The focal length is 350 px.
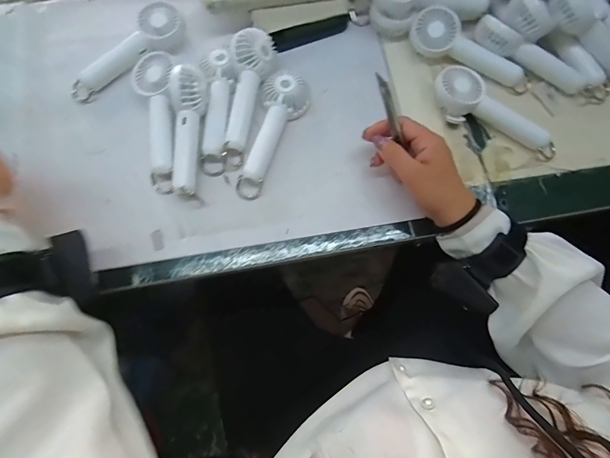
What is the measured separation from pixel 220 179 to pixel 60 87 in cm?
24.2

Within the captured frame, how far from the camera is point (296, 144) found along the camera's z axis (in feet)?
1.435

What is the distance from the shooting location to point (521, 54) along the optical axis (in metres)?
0.439

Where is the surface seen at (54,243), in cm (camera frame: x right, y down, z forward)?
(-23.2, 1.4, 32.8)

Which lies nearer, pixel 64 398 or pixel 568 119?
pixel 64 398

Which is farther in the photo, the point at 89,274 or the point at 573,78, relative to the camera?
the point at 573,78

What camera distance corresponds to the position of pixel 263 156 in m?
0.411

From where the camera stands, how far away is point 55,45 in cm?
46.4

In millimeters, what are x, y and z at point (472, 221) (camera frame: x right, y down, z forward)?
(169, -8, 358)

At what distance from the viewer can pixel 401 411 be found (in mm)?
266

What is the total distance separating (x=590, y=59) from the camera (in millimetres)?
447

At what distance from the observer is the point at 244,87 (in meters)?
0.419

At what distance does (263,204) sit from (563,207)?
357 millimetres

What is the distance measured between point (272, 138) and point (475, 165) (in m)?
0.245

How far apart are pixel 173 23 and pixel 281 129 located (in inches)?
7.66

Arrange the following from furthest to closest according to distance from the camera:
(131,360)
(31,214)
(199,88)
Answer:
1. (131,360)
2. (199,88)
3. (31,214)

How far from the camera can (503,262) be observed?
351mm

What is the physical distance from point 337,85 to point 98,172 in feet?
1.006

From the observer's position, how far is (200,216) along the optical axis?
407 mm

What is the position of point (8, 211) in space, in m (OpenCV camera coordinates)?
(-0.261, -0.015, 0.312)

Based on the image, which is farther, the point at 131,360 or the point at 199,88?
the point at 131,360

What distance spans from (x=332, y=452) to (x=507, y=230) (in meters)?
0.265

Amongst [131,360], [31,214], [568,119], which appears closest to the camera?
[31,214]
